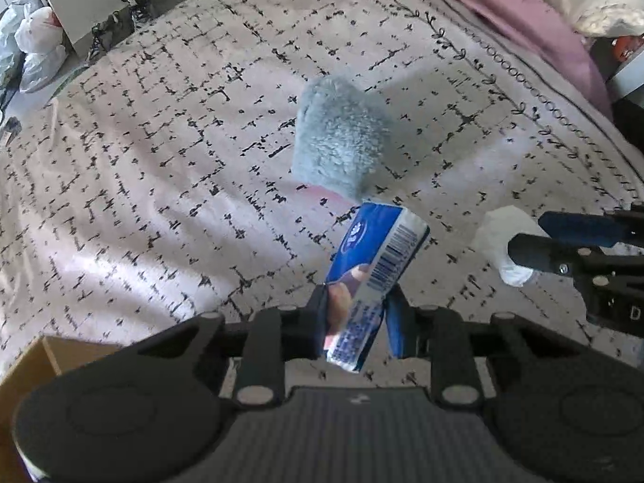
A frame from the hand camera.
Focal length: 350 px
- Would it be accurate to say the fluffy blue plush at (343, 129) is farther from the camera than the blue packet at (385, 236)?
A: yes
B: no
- A
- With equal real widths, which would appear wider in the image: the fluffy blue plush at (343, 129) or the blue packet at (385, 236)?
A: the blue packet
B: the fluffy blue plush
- A
